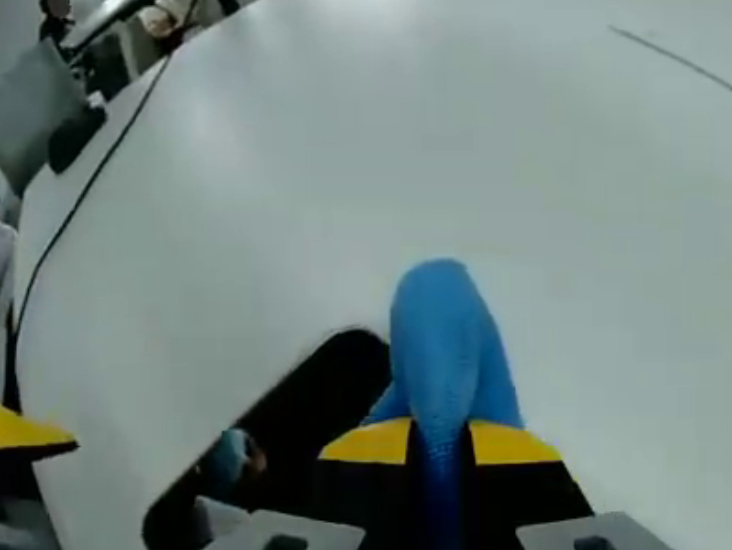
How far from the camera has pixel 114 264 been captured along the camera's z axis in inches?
9.03

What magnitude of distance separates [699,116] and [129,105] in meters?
0.558

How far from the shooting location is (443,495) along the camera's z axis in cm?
9.1

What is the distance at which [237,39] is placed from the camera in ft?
1.222

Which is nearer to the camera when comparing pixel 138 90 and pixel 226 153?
pixel 226 153

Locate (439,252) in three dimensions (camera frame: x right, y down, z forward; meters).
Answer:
(0.033, -0.010, 0.170)

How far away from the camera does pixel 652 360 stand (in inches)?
4.76

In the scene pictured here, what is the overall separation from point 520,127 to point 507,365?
0.141 metres

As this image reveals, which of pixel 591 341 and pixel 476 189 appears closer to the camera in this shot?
pixel 591 341

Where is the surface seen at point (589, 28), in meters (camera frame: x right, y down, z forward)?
(0.184, -0.210, 0.239)

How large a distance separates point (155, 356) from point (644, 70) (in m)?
0.370

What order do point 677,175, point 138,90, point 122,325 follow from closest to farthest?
point 677,175
point 122,325
point 138,90

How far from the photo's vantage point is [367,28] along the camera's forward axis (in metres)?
0.301

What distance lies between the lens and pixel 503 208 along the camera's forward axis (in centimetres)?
17.3

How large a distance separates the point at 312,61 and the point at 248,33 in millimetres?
158

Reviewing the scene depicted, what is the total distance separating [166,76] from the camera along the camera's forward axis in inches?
15.03

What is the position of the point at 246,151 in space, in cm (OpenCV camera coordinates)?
(-8.3, -8.2, 24.5)

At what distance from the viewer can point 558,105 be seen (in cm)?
19.9

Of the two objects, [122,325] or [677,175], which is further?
[122,325]

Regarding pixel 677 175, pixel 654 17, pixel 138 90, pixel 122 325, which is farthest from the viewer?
pixel 138 90

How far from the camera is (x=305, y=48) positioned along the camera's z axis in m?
0.307

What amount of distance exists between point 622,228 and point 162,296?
0.244 metres

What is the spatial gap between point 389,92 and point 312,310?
0.157 m
